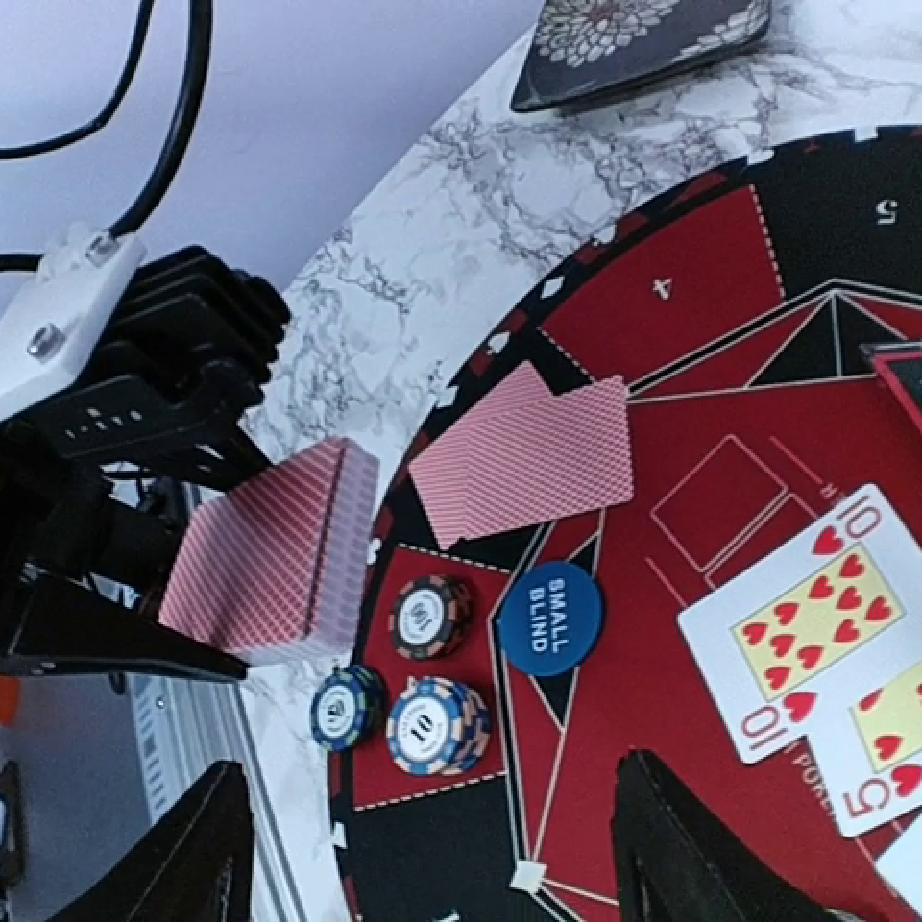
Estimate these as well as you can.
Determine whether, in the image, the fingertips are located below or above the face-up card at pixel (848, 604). In the image, the fingertips are below the face-up card at pixel (848, 604).
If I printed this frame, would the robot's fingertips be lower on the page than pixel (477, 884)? No.
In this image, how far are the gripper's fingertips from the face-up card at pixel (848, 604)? Around 0.170 m, I'd say.
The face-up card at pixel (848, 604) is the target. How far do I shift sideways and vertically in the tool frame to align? Go 0.141 m right and 0.040 m down.
